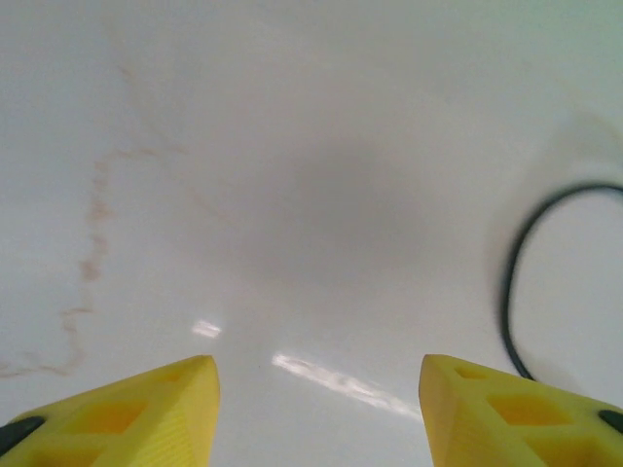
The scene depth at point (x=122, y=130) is thirteen centimetres.
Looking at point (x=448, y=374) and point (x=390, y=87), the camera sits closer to point (x=448, y=374).
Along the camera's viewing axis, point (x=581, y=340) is fourteen centimetres out.
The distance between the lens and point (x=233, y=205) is fourteen centimetres.
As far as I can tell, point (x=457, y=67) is thirteen centimetres from the camera.
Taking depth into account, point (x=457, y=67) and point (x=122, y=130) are twelve centimetres apart.
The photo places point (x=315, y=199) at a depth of thirteen centimetres.
